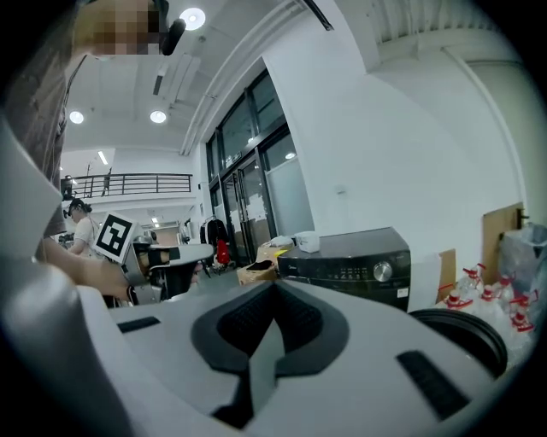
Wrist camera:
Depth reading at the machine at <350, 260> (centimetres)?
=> Estimated at 41.5 cm.
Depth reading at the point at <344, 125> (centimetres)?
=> Estimated at 104.4 cm.
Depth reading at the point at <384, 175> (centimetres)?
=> Estimated at 89.8 cm.
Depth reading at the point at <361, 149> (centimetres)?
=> Estimated at 99.5 cm.
